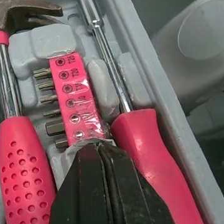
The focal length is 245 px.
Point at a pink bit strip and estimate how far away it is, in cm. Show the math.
Pixel: (66, 92)
Edges: (58, 102), (92, 93)
Span in pixels = sqrt((92 - 58)**2 + (102 - 93)**2) = 35 px
Real span ~ 1.6 cm
Distance = focal length * real span / span in pixels = 245 * 1.6 / 35 = 11.2 cm
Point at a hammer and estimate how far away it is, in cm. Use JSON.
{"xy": [7, 101], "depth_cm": 11.4}
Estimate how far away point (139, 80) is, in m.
0.11
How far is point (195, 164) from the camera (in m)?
0.10
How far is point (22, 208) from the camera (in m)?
0.10
